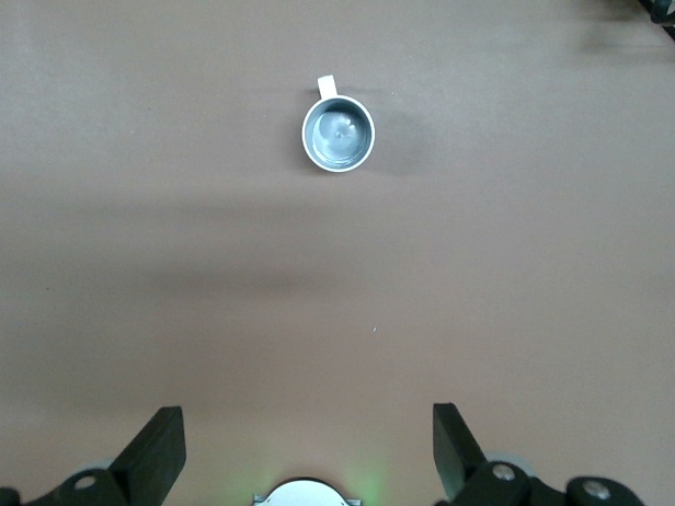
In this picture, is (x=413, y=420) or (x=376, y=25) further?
(x=413, y=420)

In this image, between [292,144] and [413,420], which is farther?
[413,420]

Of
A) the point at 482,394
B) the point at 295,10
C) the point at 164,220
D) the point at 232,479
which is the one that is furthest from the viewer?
the point at 232,479

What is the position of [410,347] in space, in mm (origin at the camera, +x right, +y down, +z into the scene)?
(111, 144, 643)

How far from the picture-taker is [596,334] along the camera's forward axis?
2.061 ft

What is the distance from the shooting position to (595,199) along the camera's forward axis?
1.893ft

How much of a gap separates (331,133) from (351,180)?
2.67 inches

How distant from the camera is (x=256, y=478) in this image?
71.6 centimetres

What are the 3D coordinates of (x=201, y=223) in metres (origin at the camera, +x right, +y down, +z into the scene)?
(-0.194, -0.041, 0.604)

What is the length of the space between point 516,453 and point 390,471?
20.9cm

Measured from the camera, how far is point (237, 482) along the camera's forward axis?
2.360ft

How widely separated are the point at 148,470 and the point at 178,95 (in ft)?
1.77

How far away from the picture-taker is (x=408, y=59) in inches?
21.24

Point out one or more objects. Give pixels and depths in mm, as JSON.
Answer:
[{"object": "mug", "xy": [339, 133], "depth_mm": 561}]

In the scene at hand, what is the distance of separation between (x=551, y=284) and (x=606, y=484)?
0.57m

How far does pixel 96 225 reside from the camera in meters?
0.61

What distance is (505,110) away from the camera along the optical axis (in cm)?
55.1

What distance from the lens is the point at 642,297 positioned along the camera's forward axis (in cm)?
61.1
